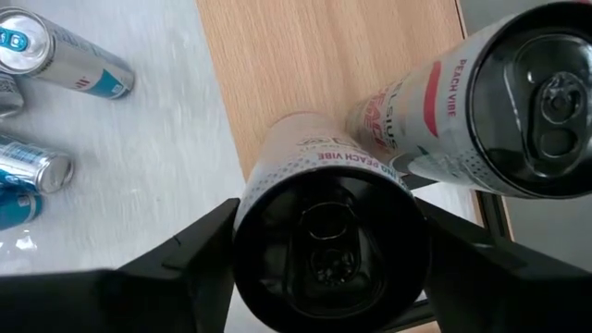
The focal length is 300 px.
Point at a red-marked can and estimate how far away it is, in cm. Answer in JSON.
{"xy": [331, 239], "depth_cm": 8.6}
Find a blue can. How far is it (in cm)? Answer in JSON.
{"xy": [21, 204], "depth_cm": 34.2}
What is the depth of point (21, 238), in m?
0.38
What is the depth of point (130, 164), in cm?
37.5
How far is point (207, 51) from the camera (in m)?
0.37
